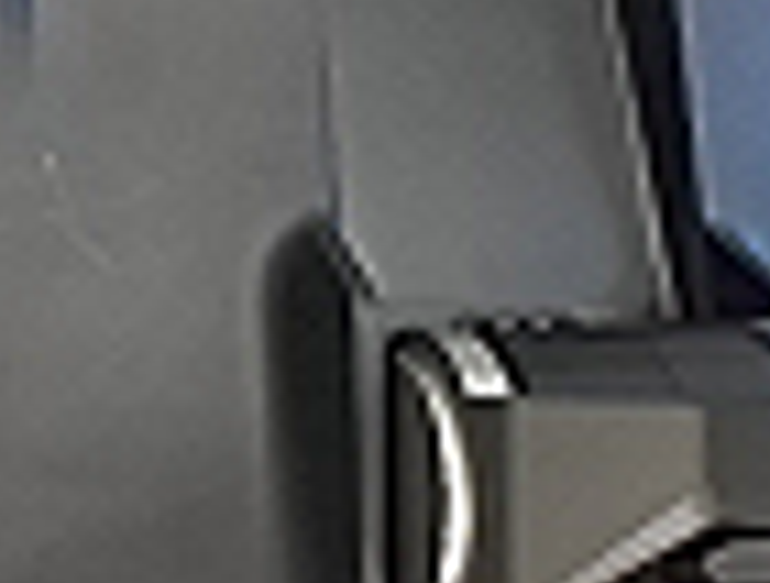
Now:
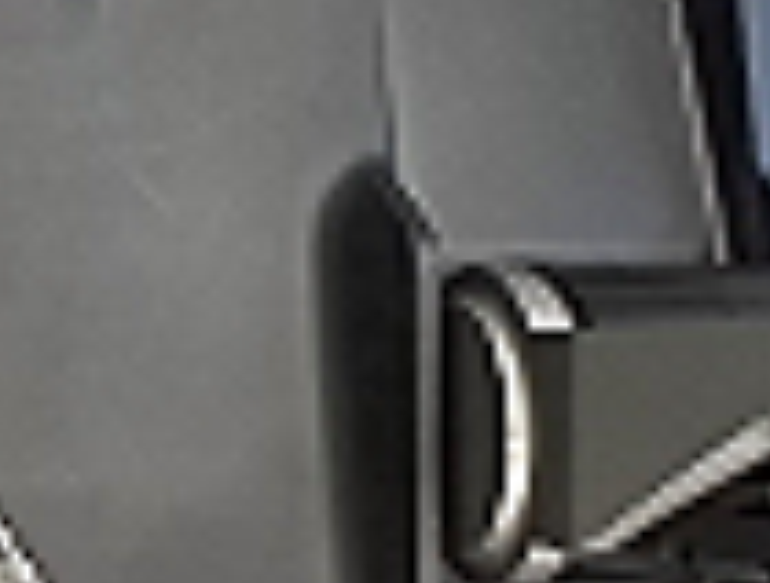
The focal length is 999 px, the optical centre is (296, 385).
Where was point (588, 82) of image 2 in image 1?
[535, 134]
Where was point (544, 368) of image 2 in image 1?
[481, 434]
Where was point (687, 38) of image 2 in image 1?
[632, 91]
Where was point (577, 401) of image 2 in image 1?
[514, 468]
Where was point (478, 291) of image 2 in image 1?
[421, 356]
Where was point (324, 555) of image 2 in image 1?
out of view
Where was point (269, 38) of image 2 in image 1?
[212, 96]
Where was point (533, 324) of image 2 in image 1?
[469, 390]
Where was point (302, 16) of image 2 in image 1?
[246, 73]
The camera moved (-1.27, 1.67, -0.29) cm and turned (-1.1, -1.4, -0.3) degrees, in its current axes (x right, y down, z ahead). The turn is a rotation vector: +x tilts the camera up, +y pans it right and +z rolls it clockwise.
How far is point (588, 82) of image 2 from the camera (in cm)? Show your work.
Match in image 1: (535, 134)
Lens distortion: small
Without the rotation = (535, 134) rotated by (1.1, 1.4, 0.3) degrees = (564, 113)
Disparity in y = 113 − 82 = 31 px
Pixels from centre = 113 − 385 = -272 px
Depth = (focal length × move down − pixels from centre × move ahead) / disparity = (999 × 1.67 − (-272) × (-0.29)) / 31 = (1668.33 − 78.88) / 31 = 1589.45 / 31 = 51.3 cm
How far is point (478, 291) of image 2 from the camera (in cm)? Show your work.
Match in image 1: (421, 356)
Lens distortion: small
Without the rotation = (421, 356) rotated by (1.1, 1.4, 0.3) degrees = (446, 337)
Disparity in y = 337 − 291 = 46 px
Pixels from centre = 337 − 385 = -48 px
Depth = (focal length × move down − pixels from centre × move ahead) / disparity = (999 × 1.67 − (-48) × (-0.29)) / 46 = (1668.33 − 13.92) / 46 = 1654.41 / 46 = 36.0 cm
